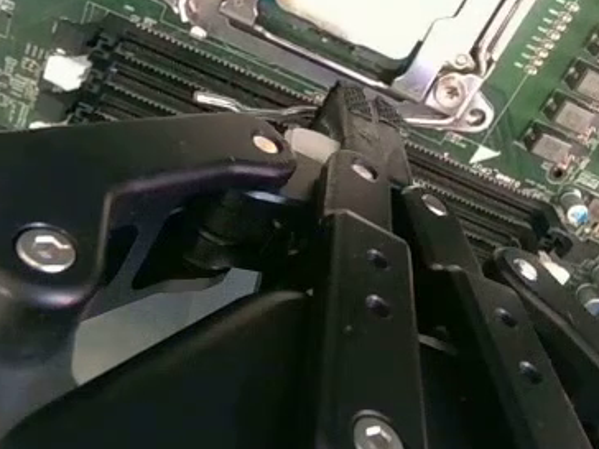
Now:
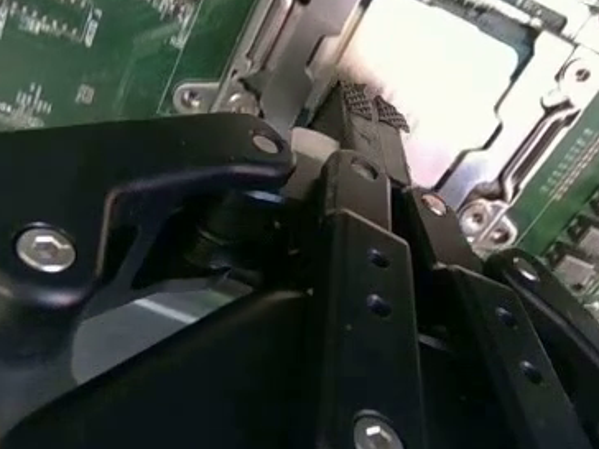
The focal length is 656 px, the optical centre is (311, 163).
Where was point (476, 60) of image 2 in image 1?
out of view
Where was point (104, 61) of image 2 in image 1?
out of view
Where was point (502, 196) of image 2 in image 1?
[476, 70]
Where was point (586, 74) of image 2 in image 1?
out of view
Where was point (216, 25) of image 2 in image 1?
out of view
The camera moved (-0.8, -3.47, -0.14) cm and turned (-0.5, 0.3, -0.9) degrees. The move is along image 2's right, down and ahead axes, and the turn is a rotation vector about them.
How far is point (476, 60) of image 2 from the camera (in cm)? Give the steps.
In image 1: out of view, so can't triangulate
Depth by eye ~ 15.3 cm
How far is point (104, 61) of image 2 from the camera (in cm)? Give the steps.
In image 1: out of view, so can't triangulate
Depth by eye ~ 16.4 cm
